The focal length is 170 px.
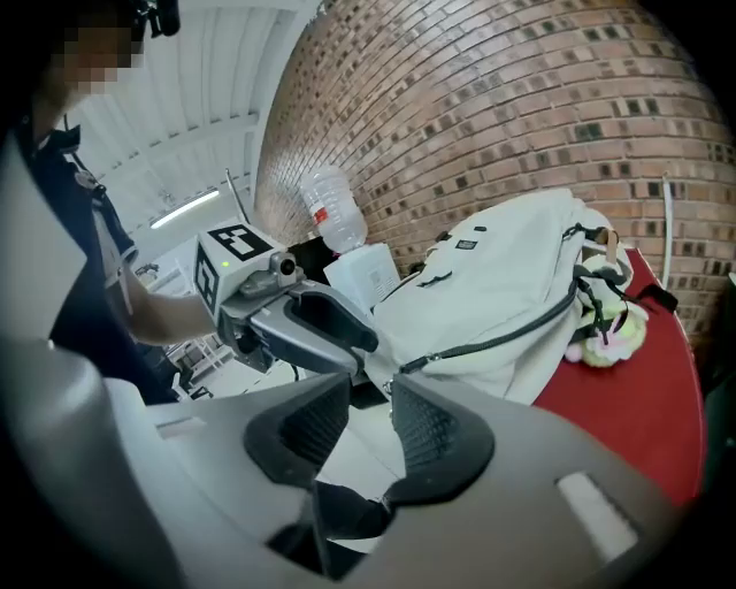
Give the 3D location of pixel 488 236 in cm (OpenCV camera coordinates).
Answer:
(22.8, -10.3, 29.7)

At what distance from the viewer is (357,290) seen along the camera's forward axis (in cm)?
79.6

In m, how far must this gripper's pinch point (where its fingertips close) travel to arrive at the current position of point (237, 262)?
0.132

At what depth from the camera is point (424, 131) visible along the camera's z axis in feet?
1.745

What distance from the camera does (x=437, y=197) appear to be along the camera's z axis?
0.666 metres

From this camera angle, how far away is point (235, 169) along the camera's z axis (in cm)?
214.9

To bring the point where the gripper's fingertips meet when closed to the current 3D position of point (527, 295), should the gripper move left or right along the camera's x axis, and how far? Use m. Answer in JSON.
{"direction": "right", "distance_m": 0.188}

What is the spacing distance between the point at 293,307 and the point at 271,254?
0.196ft

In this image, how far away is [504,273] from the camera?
0.209 m

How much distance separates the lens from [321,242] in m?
1.306

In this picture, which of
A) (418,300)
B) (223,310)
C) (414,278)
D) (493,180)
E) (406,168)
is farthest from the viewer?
(406,168)

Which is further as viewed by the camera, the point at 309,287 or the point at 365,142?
the point at 365,142

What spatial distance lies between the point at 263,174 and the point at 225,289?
2715mm

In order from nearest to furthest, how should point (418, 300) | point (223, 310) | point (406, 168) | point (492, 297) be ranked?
1. point (223, 310)
2. point (492, 297)
3. point (418, 300)
4. point (406, 168)

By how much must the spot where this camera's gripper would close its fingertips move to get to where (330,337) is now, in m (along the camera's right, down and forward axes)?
(-0.028, -0.012, 0.036)

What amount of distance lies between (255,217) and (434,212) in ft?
12.594

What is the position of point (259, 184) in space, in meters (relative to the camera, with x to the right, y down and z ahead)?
(-1.783, -1.661, 2.239)

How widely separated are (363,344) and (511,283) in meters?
0.199

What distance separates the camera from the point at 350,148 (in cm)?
81.9

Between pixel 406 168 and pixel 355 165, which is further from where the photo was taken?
pixel 355 165

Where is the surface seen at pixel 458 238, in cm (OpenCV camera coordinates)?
(19.8, -11.6, 36.7)

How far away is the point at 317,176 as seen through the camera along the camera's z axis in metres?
0.713

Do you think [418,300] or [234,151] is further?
[234,151]

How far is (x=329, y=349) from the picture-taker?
132 millimetres

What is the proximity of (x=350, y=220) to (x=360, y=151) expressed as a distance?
40.0cm

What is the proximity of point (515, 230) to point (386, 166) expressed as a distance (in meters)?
0.727
